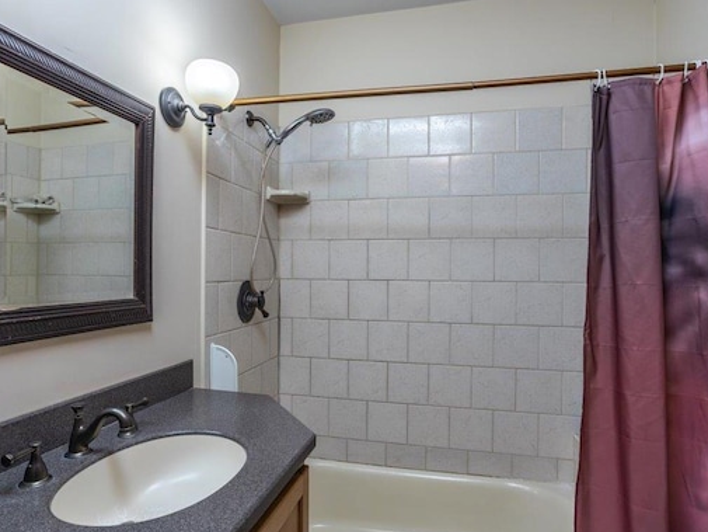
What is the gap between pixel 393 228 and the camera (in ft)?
6.72

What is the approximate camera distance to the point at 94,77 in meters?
1.07

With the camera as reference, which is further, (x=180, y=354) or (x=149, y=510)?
(x=180, y=354)

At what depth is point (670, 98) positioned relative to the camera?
115 cm

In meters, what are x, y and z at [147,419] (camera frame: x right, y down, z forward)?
(-0.57, 0.43, 1.12)

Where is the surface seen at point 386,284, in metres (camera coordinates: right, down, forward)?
(0.16, 0.09, 2.05)

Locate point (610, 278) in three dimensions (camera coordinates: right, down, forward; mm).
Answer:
(700, 36, 1135)

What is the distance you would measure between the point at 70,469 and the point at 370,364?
1.41 m

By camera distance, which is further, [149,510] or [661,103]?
[661,103]

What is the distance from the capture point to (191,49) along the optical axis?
57.6 inches

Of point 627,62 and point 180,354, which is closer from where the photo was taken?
point 180,354

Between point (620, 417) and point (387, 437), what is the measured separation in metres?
1.17

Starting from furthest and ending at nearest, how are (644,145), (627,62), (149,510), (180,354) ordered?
(627,62)
(180,354)
(644,145)
(149,510)

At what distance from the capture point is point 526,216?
1.92 m

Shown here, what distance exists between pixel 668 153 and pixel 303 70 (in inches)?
67.8

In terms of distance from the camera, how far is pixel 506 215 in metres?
1.94

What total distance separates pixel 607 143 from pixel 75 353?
152cm

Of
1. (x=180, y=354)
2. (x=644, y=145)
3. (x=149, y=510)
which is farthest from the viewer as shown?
(x=180, y=354)

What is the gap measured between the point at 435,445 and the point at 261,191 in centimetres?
149

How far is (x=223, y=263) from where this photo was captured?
164 centimetres

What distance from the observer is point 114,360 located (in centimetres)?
112

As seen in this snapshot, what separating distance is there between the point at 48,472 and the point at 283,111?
1871mm

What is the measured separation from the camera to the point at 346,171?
2.11 metres
